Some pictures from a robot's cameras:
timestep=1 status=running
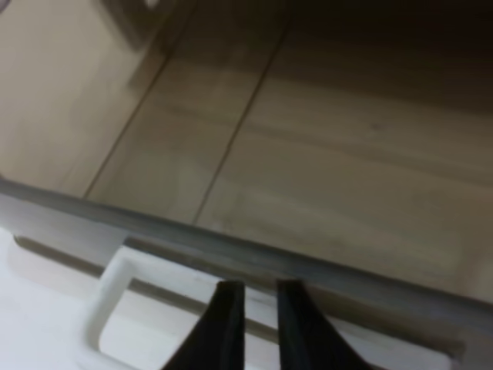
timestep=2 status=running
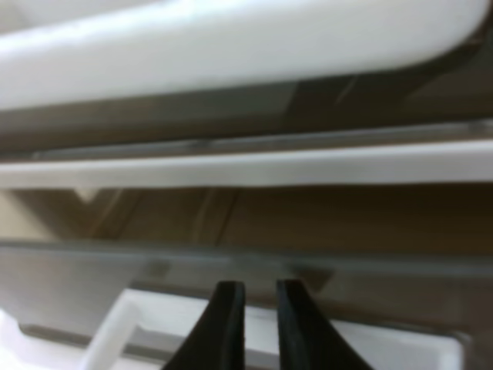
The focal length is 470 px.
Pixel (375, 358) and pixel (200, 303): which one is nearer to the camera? Pixel (375, 358) is in front.
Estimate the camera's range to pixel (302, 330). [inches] It's about 3.6 inches away.
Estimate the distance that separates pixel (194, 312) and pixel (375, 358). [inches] approx 2.3 inches
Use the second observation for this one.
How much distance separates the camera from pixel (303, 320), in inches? Around 3.7 inches.
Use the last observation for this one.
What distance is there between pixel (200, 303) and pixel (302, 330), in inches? About 2.7 inches apart.
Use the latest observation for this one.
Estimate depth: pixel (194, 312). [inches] About 6.2 inches.
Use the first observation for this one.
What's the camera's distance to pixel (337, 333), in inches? 3.5 inches or so.
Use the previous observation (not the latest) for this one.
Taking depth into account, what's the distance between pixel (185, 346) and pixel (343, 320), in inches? Straight line: 1.7 inches.
